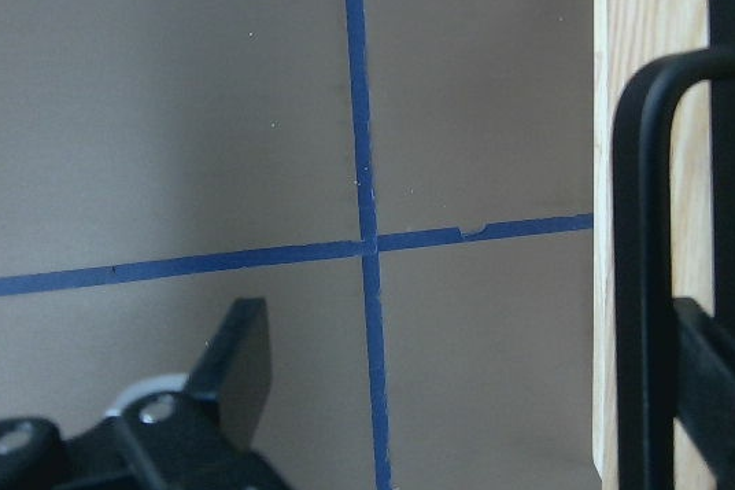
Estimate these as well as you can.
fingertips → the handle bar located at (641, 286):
4.5 cm
